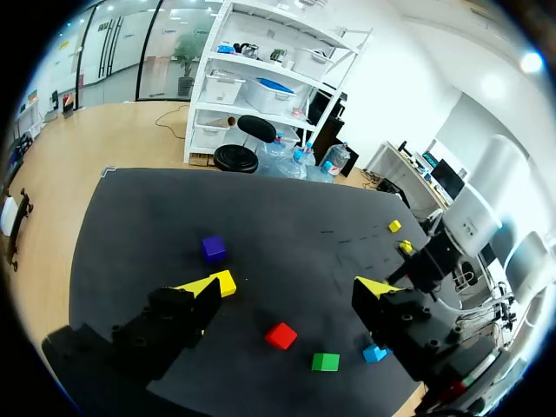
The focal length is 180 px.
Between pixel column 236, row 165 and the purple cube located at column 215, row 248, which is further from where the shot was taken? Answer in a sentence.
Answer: That's pixel column 236, row 165.
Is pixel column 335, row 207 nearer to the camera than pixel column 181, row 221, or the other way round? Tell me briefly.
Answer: Pixel column 181, row 221.
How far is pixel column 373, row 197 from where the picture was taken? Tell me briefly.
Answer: Around 673 mm.
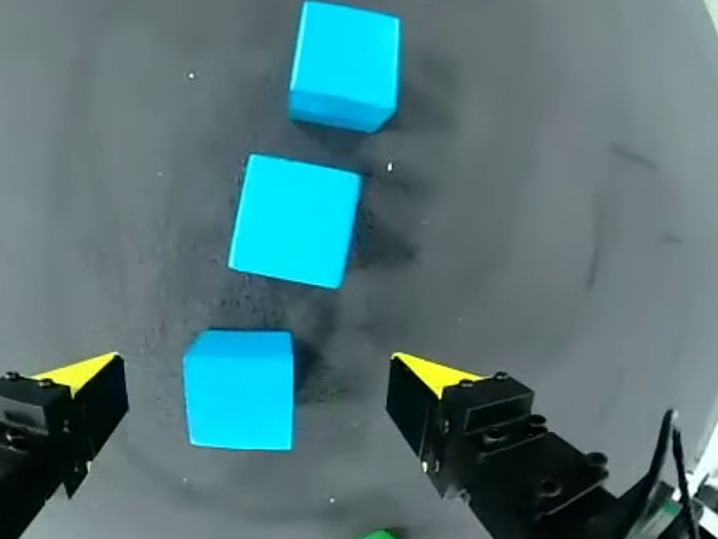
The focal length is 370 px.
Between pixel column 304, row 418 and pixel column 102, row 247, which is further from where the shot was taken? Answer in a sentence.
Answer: That's pixel column 304, row 418.
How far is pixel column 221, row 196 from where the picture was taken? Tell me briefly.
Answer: Around 112 mm.
